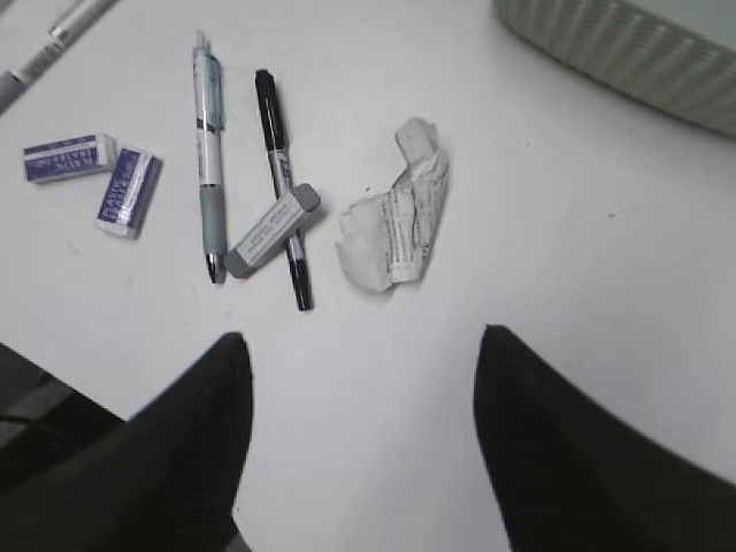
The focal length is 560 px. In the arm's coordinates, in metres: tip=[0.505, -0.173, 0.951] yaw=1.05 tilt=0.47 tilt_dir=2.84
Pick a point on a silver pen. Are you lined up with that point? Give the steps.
Silver pen: at (60, 37)
Spot straight below the gripper: (396, 312)
Gap right in the picture ≈ -0.193 m
Gap up in the picture ≈ 0.159 m
Picture right, in the arm's axes = (cos(yaw), sin(yaw)) = (cos(1.05), sin(1.05)) = (0.498, 0.867)
Picture up, in the arm's axes = (-sin(yaw), cos(yaw)) = (-0.867, 0.498)
Move = gap right * picture right + gap up * picture up = -0.193 * (0.498, 0.867) + 0.159 * (-0.867, 0.498) = (-0.234, -0.088) m
New position = tip + move = (0.505, -0.173) + (-0.234, -0.088) = (0.271, -0.261) m
Length of the move = sqrt((-0.234)^2 + (-0.088)^2) = 0.250 m
Lined up (within 0.02 m)? 0.250 >= 0.02, so no
